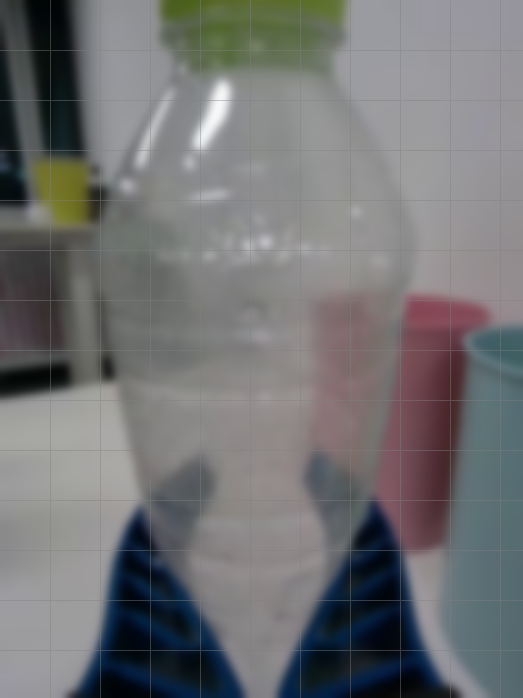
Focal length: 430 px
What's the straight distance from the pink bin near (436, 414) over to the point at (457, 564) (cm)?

11.5cm.

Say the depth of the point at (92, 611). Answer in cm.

34.1cm.

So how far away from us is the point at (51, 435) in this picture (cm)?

63.6cm.

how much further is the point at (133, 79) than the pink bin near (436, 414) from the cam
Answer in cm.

134.2cm.

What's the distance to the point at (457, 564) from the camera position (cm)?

29.6cm.

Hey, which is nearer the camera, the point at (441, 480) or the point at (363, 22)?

The point at (441, 480).

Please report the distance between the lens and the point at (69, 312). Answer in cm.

228.0cm.

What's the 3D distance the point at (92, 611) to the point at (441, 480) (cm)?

31.7cm.

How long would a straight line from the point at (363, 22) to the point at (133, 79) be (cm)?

143.9cm.

